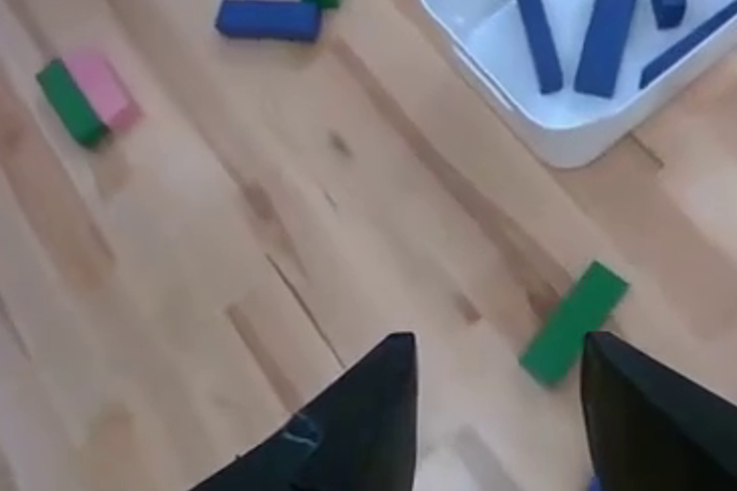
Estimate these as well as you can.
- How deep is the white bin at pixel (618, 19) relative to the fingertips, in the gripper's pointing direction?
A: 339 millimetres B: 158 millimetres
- A
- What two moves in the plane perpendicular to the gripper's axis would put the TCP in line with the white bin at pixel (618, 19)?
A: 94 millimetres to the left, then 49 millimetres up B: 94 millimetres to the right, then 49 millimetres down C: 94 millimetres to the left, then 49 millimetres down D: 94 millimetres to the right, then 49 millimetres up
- D
